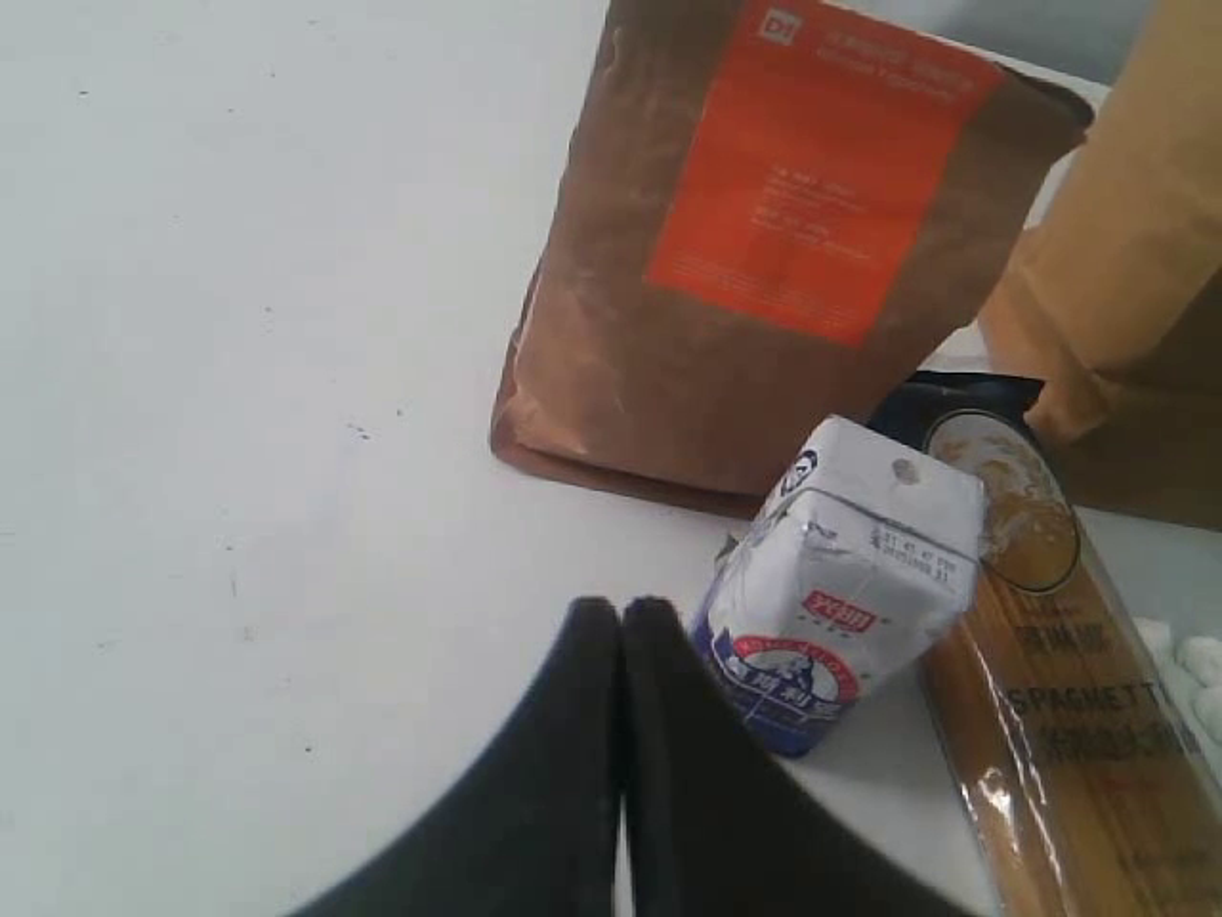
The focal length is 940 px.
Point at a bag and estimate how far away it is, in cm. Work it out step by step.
Pixel: (799, 186)
Edge pixels: (558, 202), (962, 322)
Apparent span = √((962 - 558)² + (322 - 202)²) = 421 px
Actual span ≈ 12.0 cm
Depth = focal length × actual span / apparent span = 940 × 12.0 / 421 = 26.8 cm
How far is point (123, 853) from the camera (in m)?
0.225
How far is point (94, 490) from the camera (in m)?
0.283
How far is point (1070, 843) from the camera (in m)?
0.267
